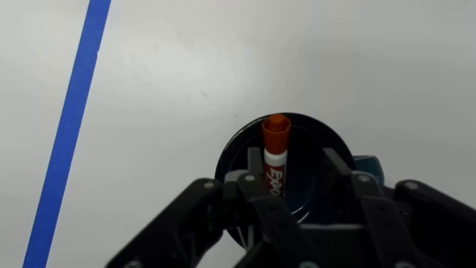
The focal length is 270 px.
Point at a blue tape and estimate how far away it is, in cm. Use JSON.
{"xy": [77, 93], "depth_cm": 29.4}
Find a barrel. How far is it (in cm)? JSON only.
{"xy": [274, 179], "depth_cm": 20.9}
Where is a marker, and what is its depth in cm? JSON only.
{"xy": [275, 160], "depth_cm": 19.5}
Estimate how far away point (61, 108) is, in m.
0.293
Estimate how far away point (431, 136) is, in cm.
27.9
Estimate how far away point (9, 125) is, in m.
0.293
